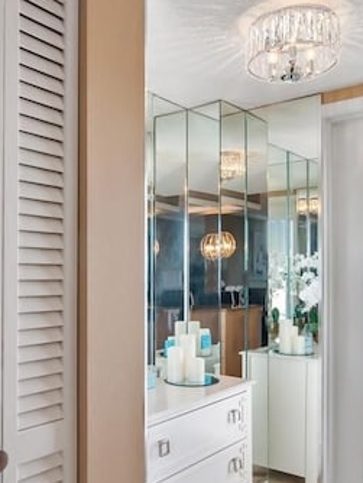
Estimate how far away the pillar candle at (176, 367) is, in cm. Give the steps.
Endpoints: (176, 345), (175, 383)
Real size ≈ 17.5 cm
Apparent size = sqrt((176 - 175)^2 + (383 - 345)^2) = 38 px
Focal length ≈ 510 px
Distance = focal length * real size / apparent size = 510 * 17.5 / 38 = 234.9 cm
